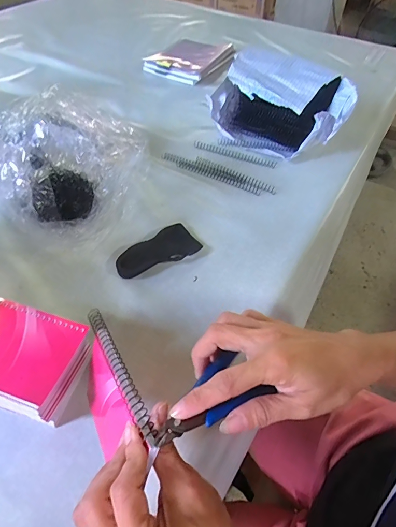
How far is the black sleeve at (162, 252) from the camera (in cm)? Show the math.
Endpoints: (116, 271), (193, 236)
Physical size ≈ 11.8 cm
Size in pixels = sqrt((193 - 116)^2 + (271 - 236)^2) = 85 px
Focal length ≈ 340 px
Distance from the camera = focal length * physical size / size in pixels = 340 * 11.8 / 85 = 47.2 cm
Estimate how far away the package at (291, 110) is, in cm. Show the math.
Endpoints: (229, 67), (347, 119)
Physical size ≈ 23.6 cm
Size in pixels = sqrt((347 - 229)^2 + (119 - 67)^2) = 129 px
Distance from the camera = focal length * physical size / size in pixels = 340 * 23.6 / 129 = 62.2 cm
